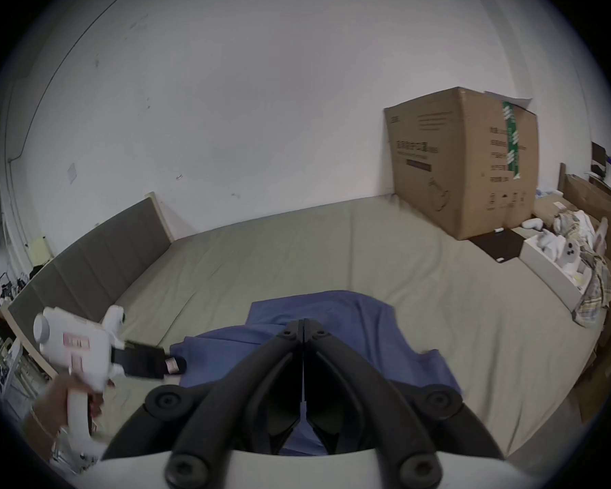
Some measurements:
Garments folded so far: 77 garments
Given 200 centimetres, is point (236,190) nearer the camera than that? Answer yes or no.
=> Yes
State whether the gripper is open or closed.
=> The gripper is closed.
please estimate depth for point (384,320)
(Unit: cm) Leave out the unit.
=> 35.1
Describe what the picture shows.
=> A dark gripper points toward a blue garment on a bed with a pale green sheet, with a large cardboard box and a white tray of items on the right and a hand holding a white device on the left.
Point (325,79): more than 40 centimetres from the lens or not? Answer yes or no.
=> Yes
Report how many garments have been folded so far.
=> So far, 77 garments have been folded.
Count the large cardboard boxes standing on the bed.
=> One box
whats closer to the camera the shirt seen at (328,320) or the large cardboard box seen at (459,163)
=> shirt
